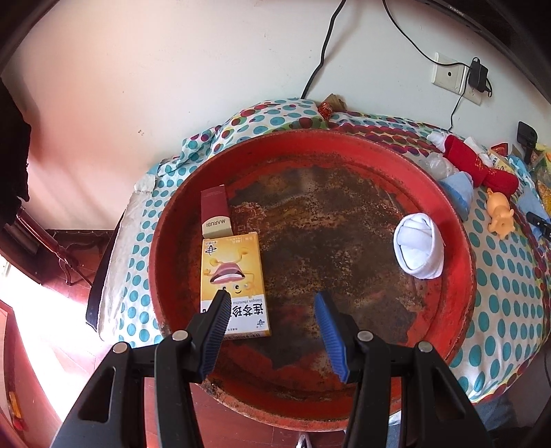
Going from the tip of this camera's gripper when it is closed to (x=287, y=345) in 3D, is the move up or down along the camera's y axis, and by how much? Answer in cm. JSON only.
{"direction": "down", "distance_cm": 5.1}

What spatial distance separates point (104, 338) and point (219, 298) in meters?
0.41

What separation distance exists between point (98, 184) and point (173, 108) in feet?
1.75

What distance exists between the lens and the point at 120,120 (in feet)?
1.35

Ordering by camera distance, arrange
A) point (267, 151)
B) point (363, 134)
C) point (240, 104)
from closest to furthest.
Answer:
point (267, 151) → point (363, 134) → point (240, 104)

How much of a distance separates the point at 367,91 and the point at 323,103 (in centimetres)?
10.7

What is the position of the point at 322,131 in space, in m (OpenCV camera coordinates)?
(0.069, -0.146, 0.258)

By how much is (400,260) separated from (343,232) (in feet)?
0.22

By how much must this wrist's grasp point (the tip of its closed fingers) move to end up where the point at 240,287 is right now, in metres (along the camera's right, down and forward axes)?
(-0.023, 0.002, 0.024)

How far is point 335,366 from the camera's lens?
72 mm

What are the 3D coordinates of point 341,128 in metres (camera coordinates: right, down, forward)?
(0.122, -0.196, 0.324)

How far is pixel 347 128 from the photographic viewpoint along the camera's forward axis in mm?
324

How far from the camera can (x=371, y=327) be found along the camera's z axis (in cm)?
15.5

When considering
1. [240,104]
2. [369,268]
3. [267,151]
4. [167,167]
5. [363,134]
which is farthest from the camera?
[167,167]

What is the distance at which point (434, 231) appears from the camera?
0.15m

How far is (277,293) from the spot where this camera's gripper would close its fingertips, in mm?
53

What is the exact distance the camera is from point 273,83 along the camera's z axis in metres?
0.35

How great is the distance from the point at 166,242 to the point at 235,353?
120mm

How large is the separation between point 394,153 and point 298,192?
5.53 inches

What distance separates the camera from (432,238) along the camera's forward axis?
0.15 m

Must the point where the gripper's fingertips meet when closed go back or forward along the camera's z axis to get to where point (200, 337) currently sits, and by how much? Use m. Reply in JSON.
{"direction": "back", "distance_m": 0.055}

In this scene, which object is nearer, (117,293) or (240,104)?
(117,293)

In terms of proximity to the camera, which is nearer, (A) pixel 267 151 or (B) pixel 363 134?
(A) pixel 267 151

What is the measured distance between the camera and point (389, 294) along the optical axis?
0.554 feet

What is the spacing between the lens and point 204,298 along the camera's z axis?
5.95 inches

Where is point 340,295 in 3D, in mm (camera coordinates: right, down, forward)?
(60, 50, 175)
